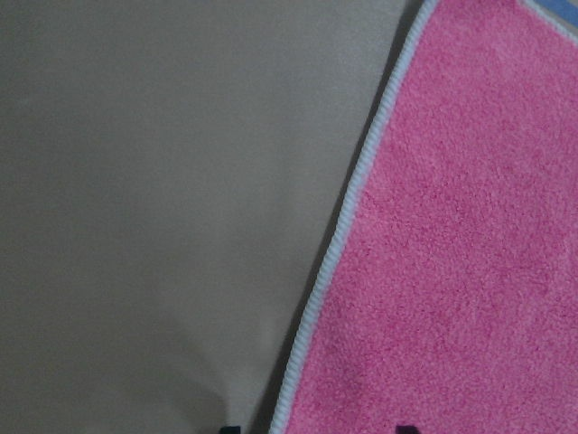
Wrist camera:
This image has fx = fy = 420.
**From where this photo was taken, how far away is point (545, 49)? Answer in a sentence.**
I'd estimate 8.1 in.

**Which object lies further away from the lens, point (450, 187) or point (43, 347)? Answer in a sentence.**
Point (450, 187) sits farther back.

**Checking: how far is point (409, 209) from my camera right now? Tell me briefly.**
7.1 in from the camera.

